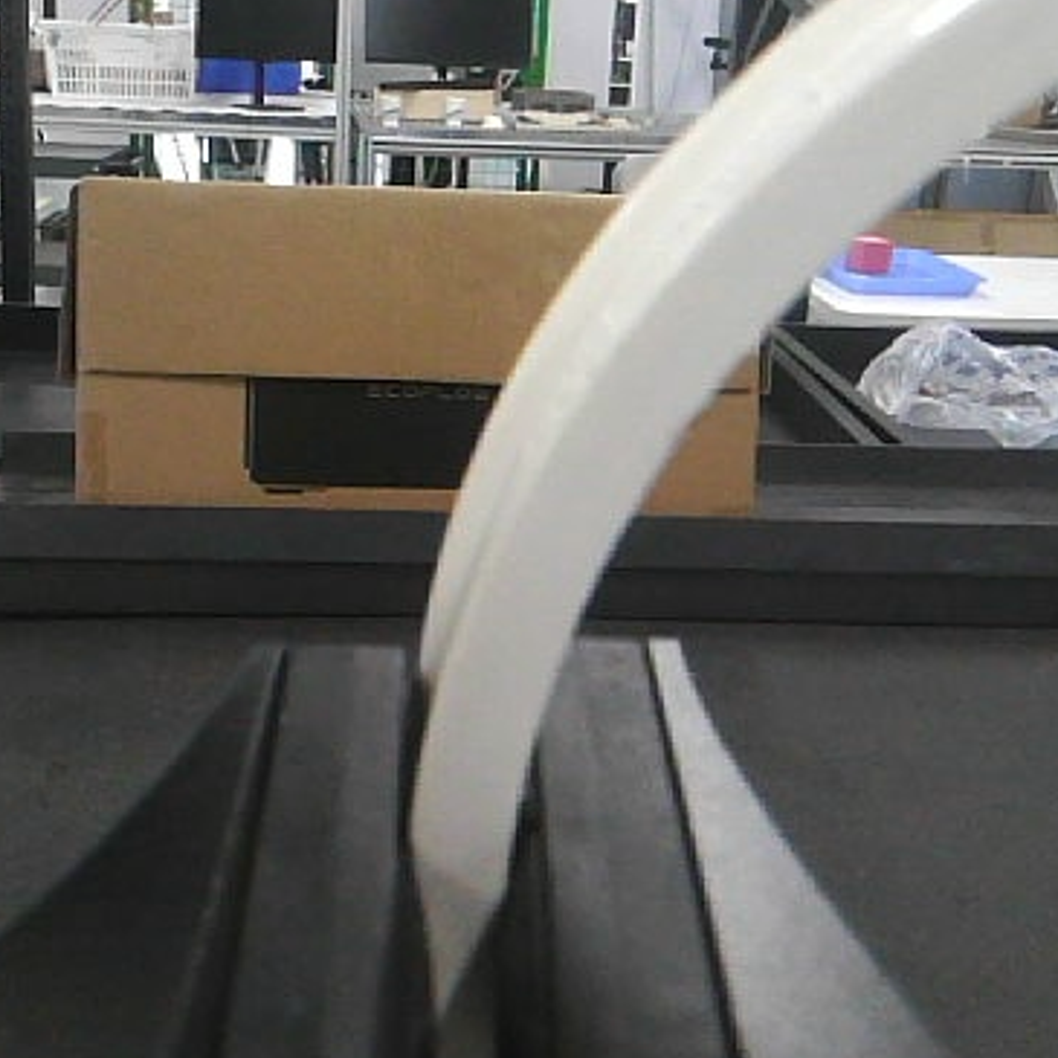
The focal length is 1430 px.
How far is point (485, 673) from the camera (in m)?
0.082
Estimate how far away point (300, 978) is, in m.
0.072
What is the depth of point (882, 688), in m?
0.897
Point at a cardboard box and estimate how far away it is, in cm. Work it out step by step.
Pixel: (285, 343)
Endpoints: (339, 504), (345, 188)
Size in the image = √((345 - 339)² + (504 - 188)²) = 316 px
Actual size ≈ 20.9 cm
Depth = focal length × actual size / size in the image = 1430 × 20.9 / 316 = 94.6 cm
